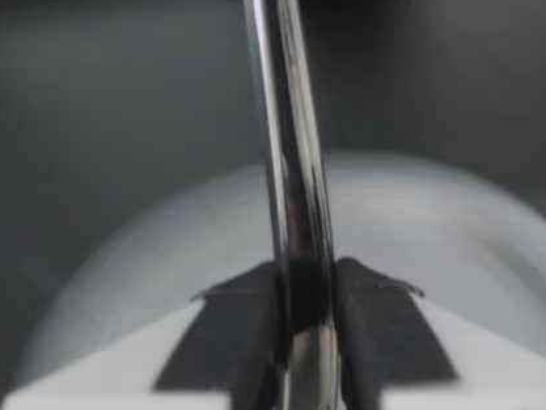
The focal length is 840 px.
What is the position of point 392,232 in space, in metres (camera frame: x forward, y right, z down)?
(0.404, 0.058, 0.013)

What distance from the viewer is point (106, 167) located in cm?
48.8

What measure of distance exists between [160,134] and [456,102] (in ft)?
0.564

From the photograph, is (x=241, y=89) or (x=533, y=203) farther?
(x=241, y=89)

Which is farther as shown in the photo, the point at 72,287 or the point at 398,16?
the point at 398,16

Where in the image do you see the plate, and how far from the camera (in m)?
[486, 248], 0.381 m

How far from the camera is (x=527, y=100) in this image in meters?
0.455

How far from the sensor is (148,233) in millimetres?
445

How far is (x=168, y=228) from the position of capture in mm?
444

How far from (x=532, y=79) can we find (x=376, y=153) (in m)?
0.102

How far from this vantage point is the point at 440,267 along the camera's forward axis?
38.6 cm

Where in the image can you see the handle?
(292, 194)

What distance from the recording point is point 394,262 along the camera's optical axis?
1.281ft

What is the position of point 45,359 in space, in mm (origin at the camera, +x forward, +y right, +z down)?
(401, -108, 74)

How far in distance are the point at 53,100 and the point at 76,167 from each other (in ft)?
0.235

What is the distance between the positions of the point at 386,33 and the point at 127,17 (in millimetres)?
186

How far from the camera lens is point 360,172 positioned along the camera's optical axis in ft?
1.425

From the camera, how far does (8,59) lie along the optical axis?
583 millimetres

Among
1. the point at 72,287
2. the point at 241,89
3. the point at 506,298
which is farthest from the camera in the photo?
the point at 241,89
